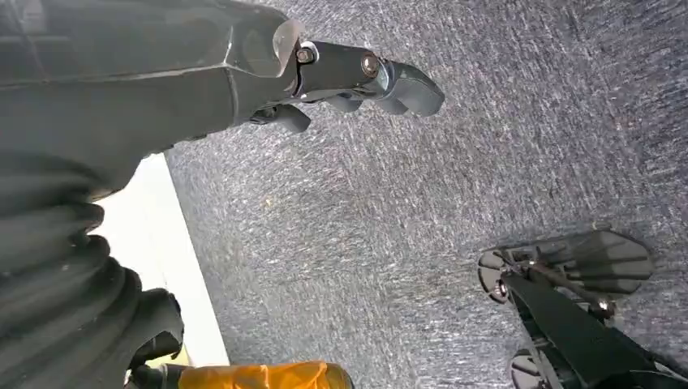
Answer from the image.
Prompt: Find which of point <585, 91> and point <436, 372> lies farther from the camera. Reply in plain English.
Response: Farther: point <436, 372>

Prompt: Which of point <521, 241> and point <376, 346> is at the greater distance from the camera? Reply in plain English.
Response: Probably point <376, 346>.

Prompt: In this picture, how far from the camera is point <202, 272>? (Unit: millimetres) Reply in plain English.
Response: Looks like 1162 mm.

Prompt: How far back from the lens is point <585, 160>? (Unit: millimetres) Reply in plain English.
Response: 462 mm.

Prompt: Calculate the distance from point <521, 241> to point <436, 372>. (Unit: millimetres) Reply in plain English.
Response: Straight line: 318 mm.

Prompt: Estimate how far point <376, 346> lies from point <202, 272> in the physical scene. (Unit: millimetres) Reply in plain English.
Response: ~696 mm

